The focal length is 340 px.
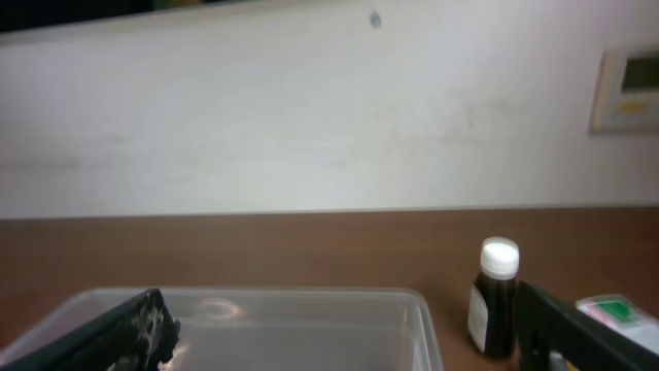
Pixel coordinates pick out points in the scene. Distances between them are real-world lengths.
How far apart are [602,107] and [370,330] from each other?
53.3 centimetres

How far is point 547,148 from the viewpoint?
58.3cm

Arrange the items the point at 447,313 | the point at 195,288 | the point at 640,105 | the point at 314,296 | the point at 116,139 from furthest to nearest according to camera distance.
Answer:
the point at 116,139 > the point at 640,105 > the point at 195,288 > the point at 447,313 > the point at 314,296

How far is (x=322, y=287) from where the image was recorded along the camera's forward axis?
1.484 ft

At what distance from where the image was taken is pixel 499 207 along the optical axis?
0.620 metres

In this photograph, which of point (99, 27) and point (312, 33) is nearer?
point (312, 33)

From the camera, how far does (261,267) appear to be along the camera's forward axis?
51.2cm

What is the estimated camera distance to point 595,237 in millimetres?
495

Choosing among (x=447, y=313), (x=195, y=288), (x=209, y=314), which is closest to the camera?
(x=209, y=314)

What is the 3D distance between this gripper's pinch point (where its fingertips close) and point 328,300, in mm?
199

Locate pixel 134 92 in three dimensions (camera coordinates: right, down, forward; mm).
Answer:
(-380, -182, 656)

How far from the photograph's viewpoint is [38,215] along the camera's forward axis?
2.597 feet

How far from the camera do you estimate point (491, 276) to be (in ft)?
0.974

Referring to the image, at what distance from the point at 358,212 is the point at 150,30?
0.518m

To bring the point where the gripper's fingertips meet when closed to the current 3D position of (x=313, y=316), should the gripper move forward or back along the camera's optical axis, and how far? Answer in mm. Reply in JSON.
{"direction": "forward", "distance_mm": 197}

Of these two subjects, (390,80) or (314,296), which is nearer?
(314,296)

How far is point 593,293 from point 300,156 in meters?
0.490

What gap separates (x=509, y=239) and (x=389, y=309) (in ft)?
1.092

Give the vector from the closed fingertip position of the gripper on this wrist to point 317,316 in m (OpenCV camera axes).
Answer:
(-0.008, 0.081, 0.196)

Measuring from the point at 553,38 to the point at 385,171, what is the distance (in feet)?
1.127

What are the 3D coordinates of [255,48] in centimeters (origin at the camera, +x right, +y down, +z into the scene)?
(-12.7, -24.3, 59.9)

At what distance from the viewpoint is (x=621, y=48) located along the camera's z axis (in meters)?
0.500

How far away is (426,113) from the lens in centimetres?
59.8

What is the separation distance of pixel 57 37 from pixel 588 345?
0.868m

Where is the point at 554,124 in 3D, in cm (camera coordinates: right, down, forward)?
(39.0, -10.3, 56.6)

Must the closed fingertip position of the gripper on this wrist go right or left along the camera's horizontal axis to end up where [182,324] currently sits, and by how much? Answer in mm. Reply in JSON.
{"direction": "left", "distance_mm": 139}

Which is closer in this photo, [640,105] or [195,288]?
[195,288]
